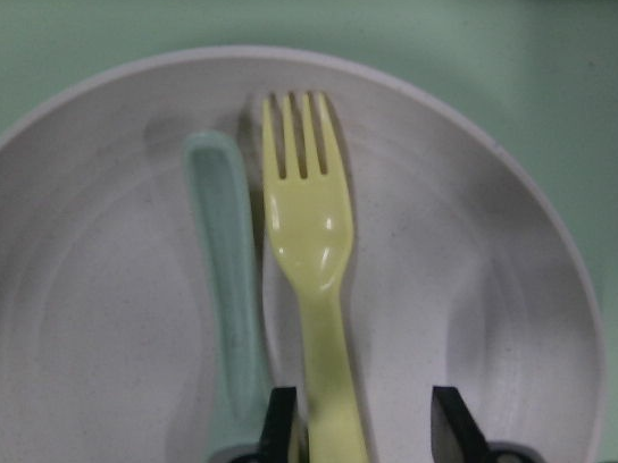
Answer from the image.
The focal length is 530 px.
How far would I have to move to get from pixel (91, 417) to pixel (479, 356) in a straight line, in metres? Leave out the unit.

0.127

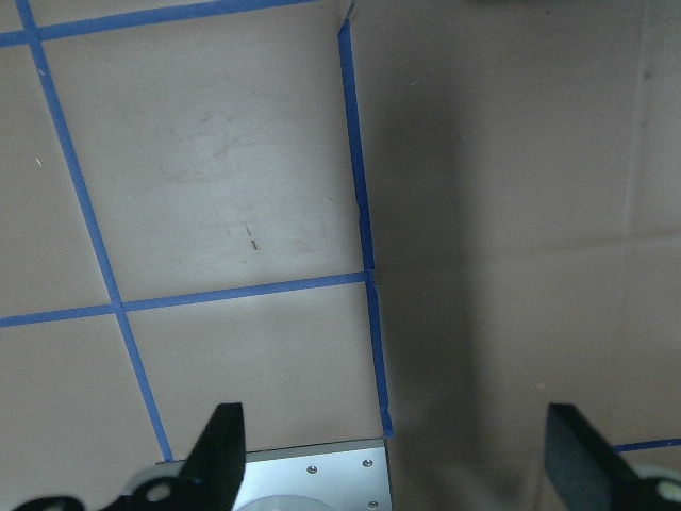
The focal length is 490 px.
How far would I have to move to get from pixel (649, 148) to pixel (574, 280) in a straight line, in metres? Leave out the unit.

0.132

